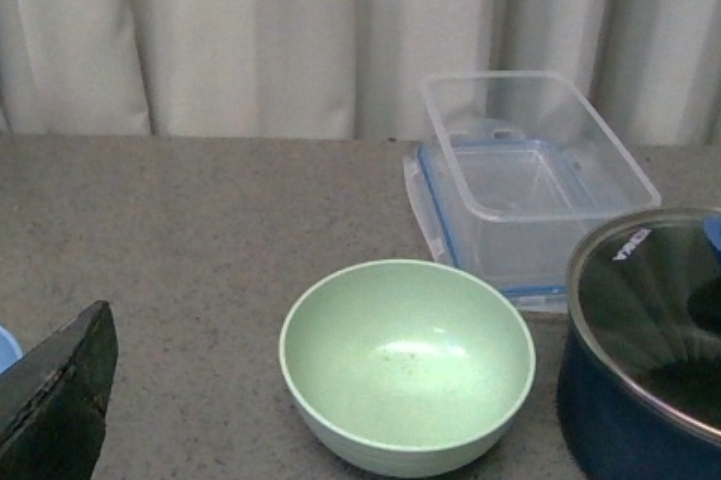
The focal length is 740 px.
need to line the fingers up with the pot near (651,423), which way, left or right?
Right
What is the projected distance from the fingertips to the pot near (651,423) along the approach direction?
Roughly 6 inches
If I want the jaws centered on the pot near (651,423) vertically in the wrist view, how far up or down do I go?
Down 8 inches
